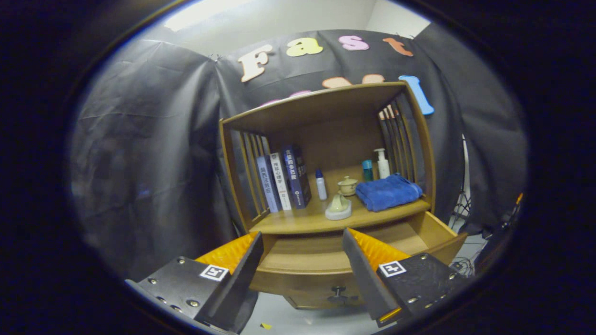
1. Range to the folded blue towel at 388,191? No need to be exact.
39 cm
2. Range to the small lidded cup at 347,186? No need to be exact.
58 cm
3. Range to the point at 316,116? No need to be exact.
57 cm
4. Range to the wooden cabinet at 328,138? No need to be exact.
70 cm
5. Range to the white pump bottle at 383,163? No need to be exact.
57 cm
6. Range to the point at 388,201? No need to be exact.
37 cm
